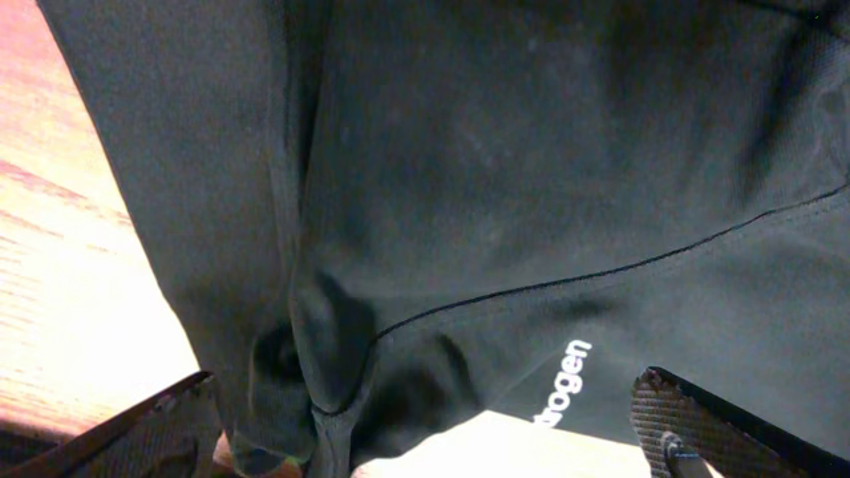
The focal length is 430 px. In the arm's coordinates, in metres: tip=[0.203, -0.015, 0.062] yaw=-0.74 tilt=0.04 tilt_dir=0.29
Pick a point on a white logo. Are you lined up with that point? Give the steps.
White logo: at (567, 380)
Going straight down, the gripper lands at: (422, 262)
Offset right in the picture ≈ 0.059 m
Offset up in the picture ≈ -0.053 m
Picture right, in the arm's axes = (cos(yaw), sin(yaw)) = (cos(-0.74), sin(-0.74)) = (0.738, -0.674)
Picture up, in the arm's axes = (-sin(yaw), cos(yaw)) = (0.674, 0.738)
Move = offset right × picture right + offset up × picture up = 0.059 × (0.738, -0.674) + (-0.053) × (0.674, 0.738) = (0.008, -0.079) m
New position = tip + move = (0.203, -0.015) + (0.008, -0.079) = (0.211, -0.094) m
Length of the move = √(0.008² + (-0.079)²) = 0.079 m
Lined up (within 0.02 m)? 0.079 ≥ 0.02, so no
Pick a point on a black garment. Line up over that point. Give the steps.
Black garment: at (449, 186)
Going straight down, the gripper lands at: (422, 262)
Offset right in the picture ≈ 0.010 m
Offset up in the picture ≈ 0.026 m
Picture right, in the arm's axes = (cos(yaw), sin(yaw)) = (cos(-0.74), sin(-0.74)) = (0.738, -0.674)
Picture up, in the arm's axes = (-sin(yaw), cos(yaw)) = (0.674, 0.738)
Move = offset right × picture right + offset up × picture up = 0.010 × (0.738, -0.674) + 0.026 × (0.674, 0.738) = (0.025, 0.012) m
New position = tip + move = (0.203, -0.015) + (0.025, 0.012) = (0.228, -0.003) m
Length of the move = √(0.025² + 0.012²) = 0.028 m
Already lined up (within 0.02 m)? 0.028 ≥ 0.02, so no
